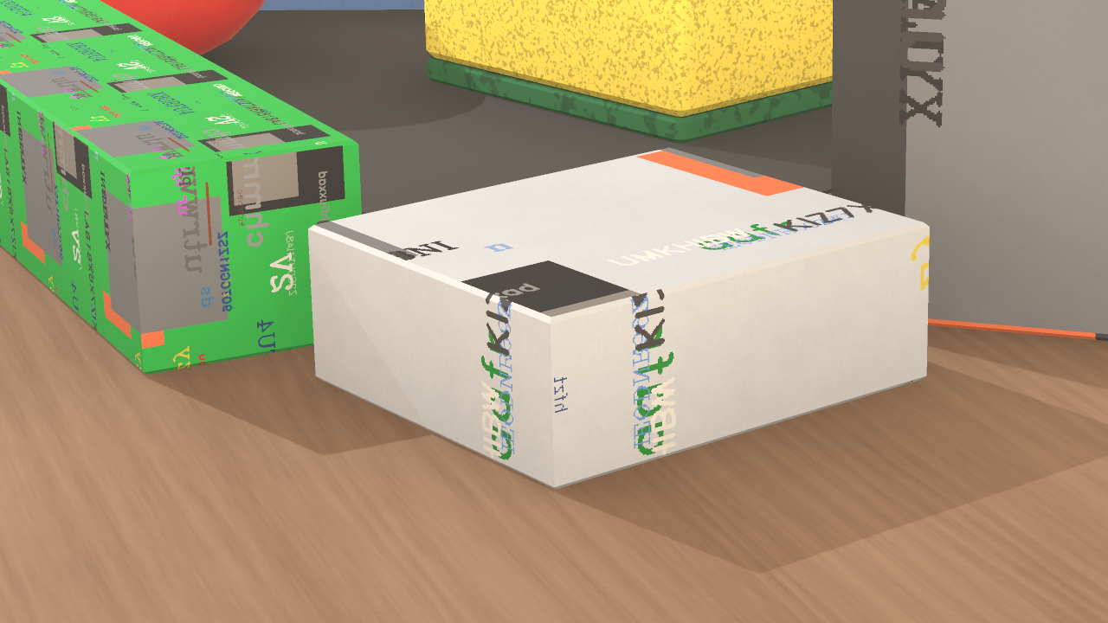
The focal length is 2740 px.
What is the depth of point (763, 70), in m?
0.65
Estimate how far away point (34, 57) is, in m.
0.57
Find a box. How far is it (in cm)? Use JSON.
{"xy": [618, 310], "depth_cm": 43.3}
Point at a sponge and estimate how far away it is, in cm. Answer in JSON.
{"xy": [640, 59], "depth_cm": 64.2}
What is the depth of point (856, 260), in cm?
46.3
